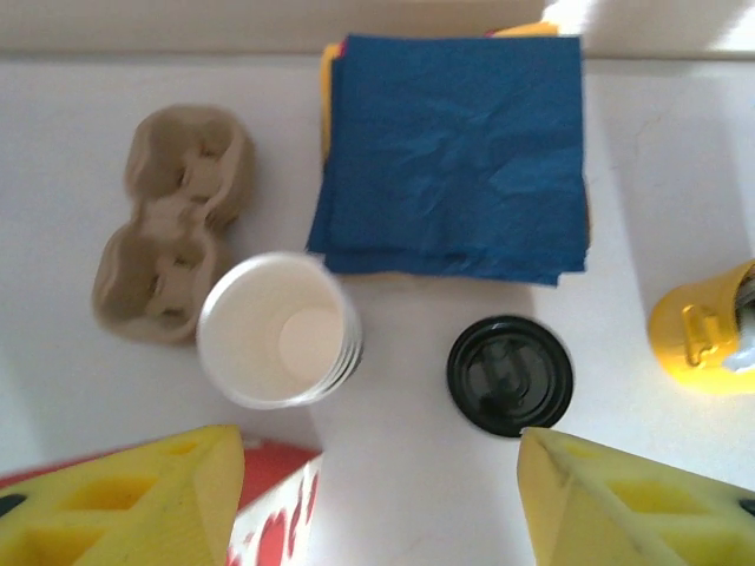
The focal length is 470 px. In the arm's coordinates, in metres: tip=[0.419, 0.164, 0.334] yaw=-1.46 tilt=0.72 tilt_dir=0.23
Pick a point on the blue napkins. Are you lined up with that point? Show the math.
Blue napkins: at (454, 155)
Spot straight below the gripper: (417, 413)
Gap right in the picture ≈ 0.035 m
Gap up in the picture ≈ 0.204 m
Picture right, in the arm's axes = (cos(yaw), sin(yaw)) = (cos(-1.46), sin(-1.46)) = (0.111, -0.994)
Picture up, in the arm's axes = (-sin(yaw), cos(yaw)) = (0.994, 0.111)
Move = gap right · picture right + gap up · picture up = 0.035 · (0.111, -0.994) + 0.204 · (0.994, 0.111) = (0.207, -0.012) m
Target = tip + move = (0.419, 0.164) + (0.207, -0.012) = (0.626, 0.152) m
Length of the move = √(0.207² + (-0.012)²) = 0.207 m
Lined up (within 0.02 m)? 0.207 ≥ 0.02, so no
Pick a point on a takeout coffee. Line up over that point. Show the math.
Takeout coffee: at (510, 375)
Spot straight below the gripper: (417, 413)
Gap right in the picture ≈ 0.072 m
Gap up in the picture ≈ 0.029 m
Picture right, in the arm's axes = (cos(yaw), sin(yaw)) = (cos(-1.46), sin(-1.46)) = (0.111, -0.994)
Picture up, in the arm's axes = (-sin(yaw), cos(yaw)) = (0.994, 0.111)
Move = gap right · picture right + gap up · picture up = 0.072 · (0.111, -0.994) + 0.029 · (0.994, 0.111) = (0.037, -0.068) m
Target = tip + move = (0.419, 0.164) + (0.037, -0.068) = (0.456, 0.096) m
Length of the move = √(0.037² + (-0.068)²) = 0.077 m
Lined up already (within 0.02 m)? 0.077 ≥ 0.02, so no
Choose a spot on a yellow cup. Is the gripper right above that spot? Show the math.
Yellow cup: at (708, 324)
Spot straight below the gripper: (417, 413)
Gap right in the picture ≈ 0.192 m
Gap up in the picture ≈ 0.059 m
Picture right, in the arm's axes = (cos(yaw), sin(yaw)) = (cos(-1.46), sin(-1.46)) = (0.111, -0.994)
Picture up, in the arm's axes = (-sin(yaw), cos(yaw)) = (0.994, 0.111)
Move = gap right · picture right + gap up · picture up = 0.192 · (0.111, -0.994) + 0.059 · (0.994, 0.111) = (0.080, -0.184) m
Target = tip + move = (0.419, 0.164) + (0.080, -0.184) = (0.499, -0.020) m
Length of the move = √(0.080² + (-0.184)²) = 0.201 m
Lined up (within 0.02 m)? 0.201 ≥ 0.02, so no
